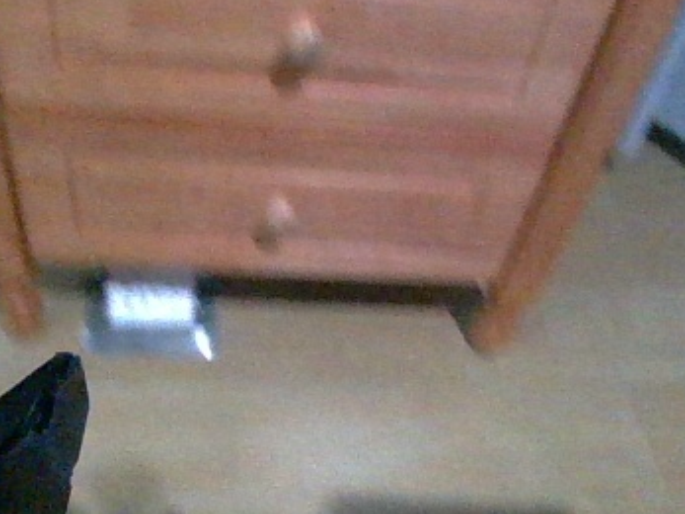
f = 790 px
Q1. How far across, left or right, is the closed drawer at [129, 2] from the jaws in millimeters? Answer in JSON. Use signs: + is right.
A1. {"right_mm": -119}

Q2. How far across, left or right, is the small knob at [301, 40] from the jaws in millimeters? Answer in JSON. Use signs: + is right.
A2. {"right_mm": -21}

Q3. would 710 mm of forward travel leave the gripper short of the small knob at [301, 40]
Answer in JSON.
A3. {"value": false}

